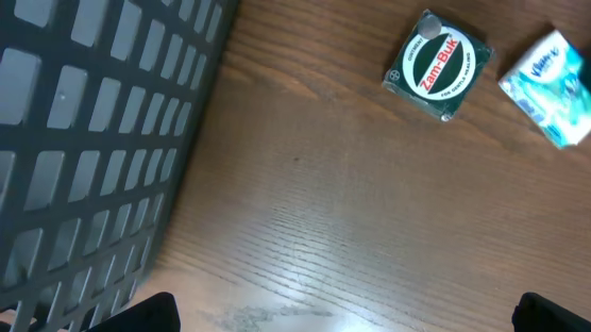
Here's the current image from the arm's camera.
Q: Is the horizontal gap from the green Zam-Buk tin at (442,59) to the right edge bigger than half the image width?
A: no
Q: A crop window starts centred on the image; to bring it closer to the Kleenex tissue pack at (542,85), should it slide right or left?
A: right
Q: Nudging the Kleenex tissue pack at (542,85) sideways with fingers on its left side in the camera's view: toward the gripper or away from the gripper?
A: away from the gripper
